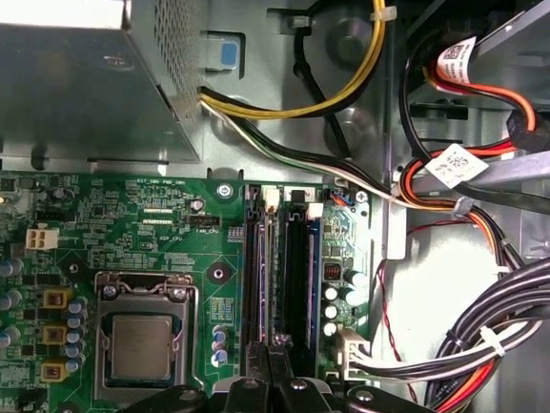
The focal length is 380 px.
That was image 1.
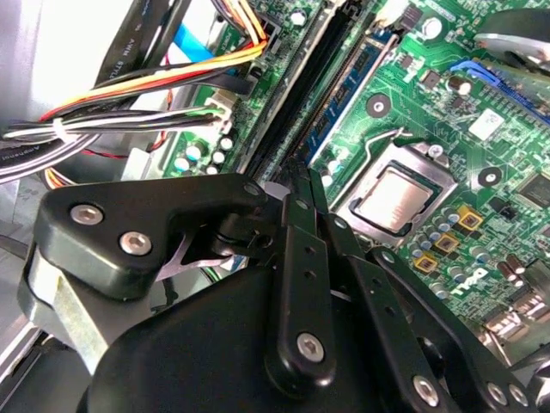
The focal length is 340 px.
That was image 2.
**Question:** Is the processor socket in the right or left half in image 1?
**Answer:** Left.

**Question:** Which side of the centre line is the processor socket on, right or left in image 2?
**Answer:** Right.

